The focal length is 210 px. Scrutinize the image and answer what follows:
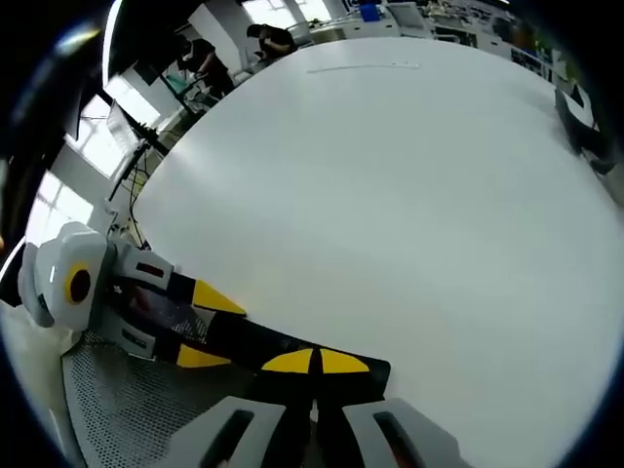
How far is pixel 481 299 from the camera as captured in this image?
109 millimetres

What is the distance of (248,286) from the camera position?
0.607 ft

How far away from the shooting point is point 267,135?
29.4 cm

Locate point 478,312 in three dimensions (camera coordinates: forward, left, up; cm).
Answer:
(10.7, -11.6, -4.3)

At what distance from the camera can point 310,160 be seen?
226 mm

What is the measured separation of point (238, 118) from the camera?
0.398 m

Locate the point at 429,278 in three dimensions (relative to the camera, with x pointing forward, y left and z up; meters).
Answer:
(0.131, -0.083, -0.020)

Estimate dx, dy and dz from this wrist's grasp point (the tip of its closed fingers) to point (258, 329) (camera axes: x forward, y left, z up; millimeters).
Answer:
(25, 55, -7)

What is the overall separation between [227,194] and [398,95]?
0.991ft

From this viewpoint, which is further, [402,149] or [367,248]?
[402,149]

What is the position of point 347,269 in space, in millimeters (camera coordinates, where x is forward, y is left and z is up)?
(157, -26, -14)

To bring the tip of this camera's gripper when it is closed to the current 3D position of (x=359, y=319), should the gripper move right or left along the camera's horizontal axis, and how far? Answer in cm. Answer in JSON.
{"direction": "right", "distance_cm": 2.1}

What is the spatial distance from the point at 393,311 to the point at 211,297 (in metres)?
0.143

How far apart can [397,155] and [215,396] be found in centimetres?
28.9

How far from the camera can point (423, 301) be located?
0.416 feet

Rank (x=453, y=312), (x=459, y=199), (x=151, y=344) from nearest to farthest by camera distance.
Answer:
(x=151, y=344), (x=453, y=312), (x=459, y=199)

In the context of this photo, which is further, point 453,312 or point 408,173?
point 408,173

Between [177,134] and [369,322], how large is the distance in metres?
2.216

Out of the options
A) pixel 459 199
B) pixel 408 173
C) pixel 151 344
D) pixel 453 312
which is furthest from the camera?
pixel 408 173

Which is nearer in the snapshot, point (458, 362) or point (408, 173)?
point (458, 362)

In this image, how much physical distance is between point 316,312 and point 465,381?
127 mm

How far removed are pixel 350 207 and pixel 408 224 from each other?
0.054m

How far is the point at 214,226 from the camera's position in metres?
0.242

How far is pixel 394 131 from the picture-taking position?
0.659ft

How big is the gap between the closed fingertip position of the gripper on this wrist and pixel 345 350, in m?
0.019

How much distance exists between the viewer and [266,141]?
285mm

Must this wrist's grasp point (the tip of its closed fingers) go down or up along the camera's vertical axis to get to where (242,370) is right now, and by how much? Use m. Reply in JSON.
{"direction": "down", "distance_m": 0.044}
